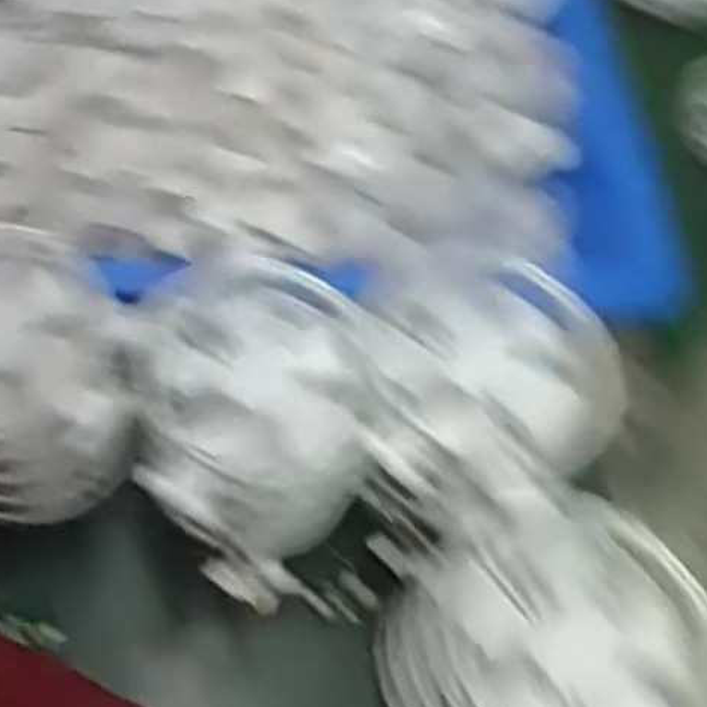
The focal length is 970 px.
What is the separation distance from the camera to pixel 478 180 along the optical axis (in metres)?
0.53

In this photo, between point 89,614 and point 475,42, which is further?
point 475,42

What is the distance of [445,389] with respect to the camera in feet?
1.39

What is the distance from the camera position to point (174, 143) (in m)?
0.48

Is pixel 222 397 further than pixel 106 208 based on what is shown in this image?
No

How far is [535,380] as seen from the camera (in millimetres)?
433

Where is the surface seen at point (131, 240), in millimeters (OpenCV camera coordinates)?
(-107, -55, 466)

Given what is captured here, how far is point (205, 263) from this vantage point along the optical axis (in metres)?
0.46

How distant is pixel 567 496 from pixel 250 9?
300mm

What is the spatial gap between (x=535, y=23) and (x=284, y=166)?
0.21 metres

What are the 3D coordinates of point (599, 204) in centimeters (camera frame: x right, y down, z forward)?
(13.4, -8.6, 57.0)

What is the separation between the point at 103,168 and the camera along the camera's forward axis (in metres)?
0.47

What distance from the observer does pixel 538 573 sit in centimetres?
38.5

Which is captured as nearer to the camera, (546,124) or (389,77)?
(389,77)

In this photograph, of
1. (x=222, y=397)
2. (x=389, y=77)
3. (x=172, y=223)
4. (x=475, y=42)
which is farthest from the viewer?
(x=475, y=42)

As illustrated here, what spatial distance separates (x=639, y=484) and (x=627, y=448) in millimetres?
17

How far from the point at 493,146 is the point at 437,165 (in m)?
0.04

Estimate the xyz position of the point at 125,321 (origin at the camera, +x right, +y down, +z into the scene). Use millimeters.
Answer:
(-100, -14, 427)

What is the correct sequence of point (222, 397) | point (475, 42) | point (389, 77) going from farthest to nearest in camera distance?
point (475, 42) > point (389, 77) > point (222, 397)

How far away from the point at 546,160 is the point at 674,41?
0.548 feet

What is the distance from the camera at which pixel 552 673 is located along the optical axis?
1.239ft

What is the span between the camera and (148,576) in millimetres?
495

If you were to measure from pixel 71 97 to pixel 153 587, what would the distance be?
248mm
